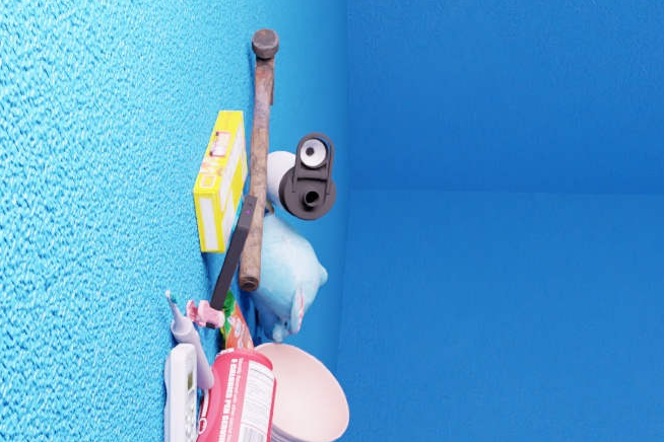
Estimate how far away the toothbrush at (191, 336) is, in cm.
83.1
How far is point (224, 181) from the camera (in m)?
0.93
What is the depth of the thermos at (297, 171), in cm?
113.1
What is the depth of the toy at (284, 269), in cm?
116.0
